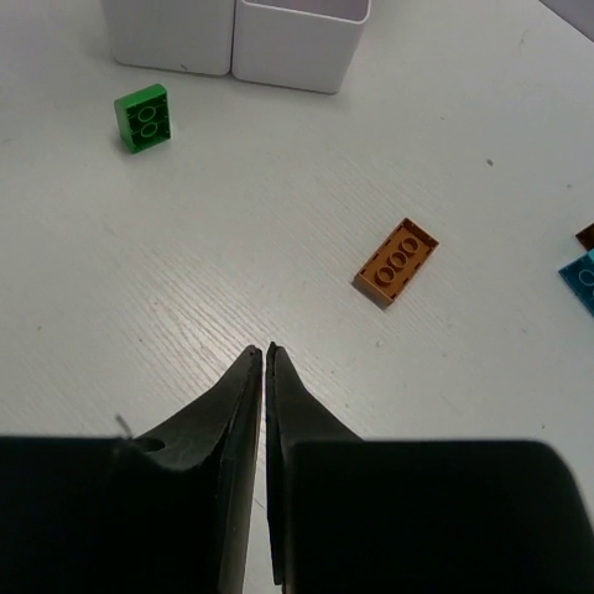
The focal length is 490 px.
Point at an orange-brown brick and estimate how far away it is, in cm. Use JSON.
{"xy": [381, 279], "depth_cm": 33.6}
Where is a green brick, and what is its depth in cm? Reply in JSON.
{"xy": [142, 110], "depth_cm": 33.0}
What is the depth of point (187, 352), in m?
0.309
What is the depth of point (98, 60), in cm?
38.0
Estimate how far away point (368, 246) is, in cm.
35.9
